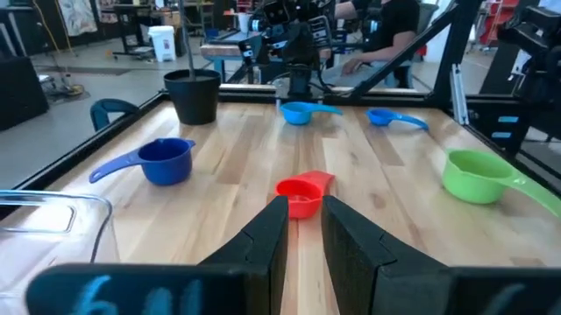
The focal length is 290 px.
**Question:** Looking from the camera, where would a wedge on the green cup at (476, 184) stop it from drifting sideways into the red plastic cup at (302, 187), left or right?
**Answer:** left

**Question:** Excluding the object nearer the left edge of the view, which one remains, the green cup at (476, 184) or the red plastic cup at (302, 187)?
**Answer:** the green cup

